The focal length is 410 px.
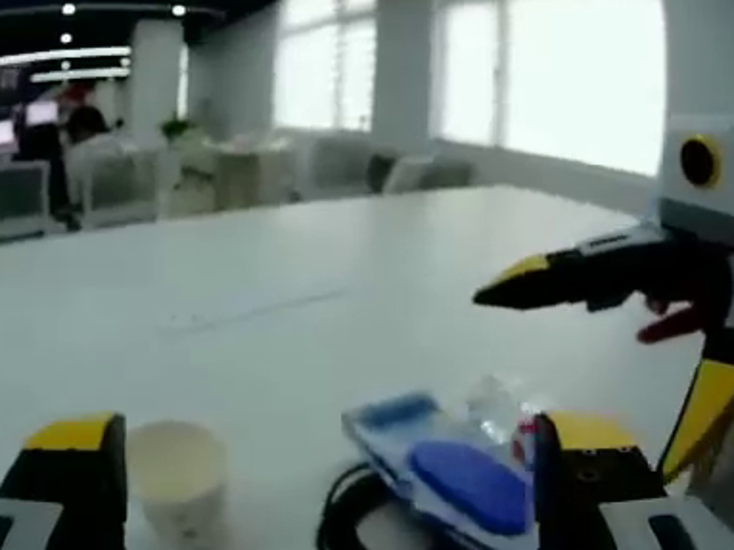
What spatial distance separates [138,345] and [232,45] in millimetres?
5861

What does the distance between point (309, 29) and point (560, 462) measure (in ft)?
14.95

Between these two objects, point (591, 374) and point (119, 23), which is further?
point (119, 23)

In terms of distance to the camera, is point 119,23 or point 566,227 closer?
point 566,227

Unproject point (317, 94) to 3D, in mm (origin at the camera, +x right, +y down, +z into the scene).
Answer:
(-485, -1833, 3844)

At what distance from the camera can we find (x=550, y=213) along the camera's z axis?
56.74 inches

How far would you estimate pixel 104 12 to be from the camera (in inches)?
148.85

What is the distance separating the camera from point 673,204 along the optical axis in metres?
0.18

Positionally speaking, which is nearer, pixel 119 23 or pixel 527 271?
pixel 527 271

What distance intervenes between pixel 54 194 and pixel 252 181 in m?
1.77

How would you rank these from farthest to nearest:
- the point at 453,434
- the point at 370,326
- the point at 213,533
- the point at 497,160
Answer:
the point at 497,160 > the point at 370,326 > the point at 453,434 > the point at 213,533

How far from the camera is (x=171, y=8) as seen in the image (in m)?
4.06

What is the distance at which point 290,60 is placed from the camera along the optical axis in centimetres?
406.3

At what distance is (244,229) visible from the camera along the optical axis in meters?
0.98

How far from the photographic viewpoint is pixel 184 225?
0.99 meters

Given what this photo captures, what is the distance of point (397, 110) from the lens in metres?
3.16

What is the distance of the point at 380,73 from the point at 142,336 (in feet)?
10.78

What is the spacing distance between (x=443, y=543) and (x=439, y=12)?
10.745 feet

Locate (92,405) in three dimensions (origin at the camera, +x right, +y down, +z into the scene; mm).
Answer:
(-273, 139, 330)

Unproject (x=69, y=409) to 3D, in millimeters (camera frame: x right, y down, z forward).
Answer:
(-294, 143, 314)

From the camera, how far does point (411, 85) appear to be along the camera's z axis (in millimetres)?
2987

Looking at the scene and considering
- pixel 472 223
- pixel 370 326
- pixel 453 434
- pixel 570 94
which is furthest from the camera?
pixel 570 94

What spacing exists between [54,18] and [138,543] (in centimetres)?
634.7
